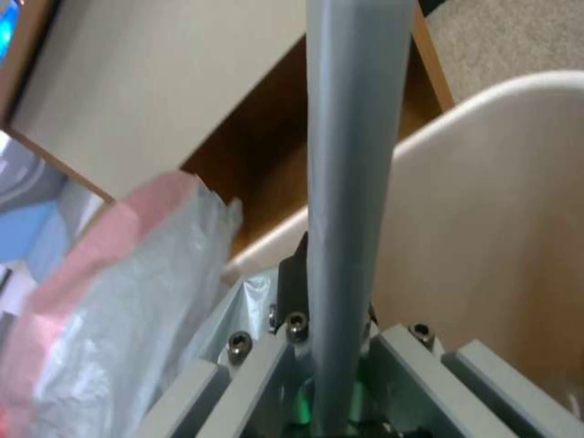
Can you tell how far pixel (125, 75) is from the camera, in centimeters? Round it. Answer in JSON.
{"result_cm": 30}
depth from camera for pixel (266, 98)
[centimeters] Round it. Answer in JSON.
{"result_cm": 65}
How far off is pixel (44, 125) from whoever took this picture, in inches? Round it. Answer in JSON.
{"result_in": 13}
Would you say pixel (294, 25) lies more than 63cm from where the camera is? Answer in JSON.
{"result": false}
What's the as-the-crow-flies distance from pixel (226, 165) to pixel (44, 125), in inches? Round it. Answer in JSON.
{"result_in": 12}
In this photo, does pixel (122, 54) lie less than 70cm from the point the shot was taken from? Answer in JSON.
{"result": true}
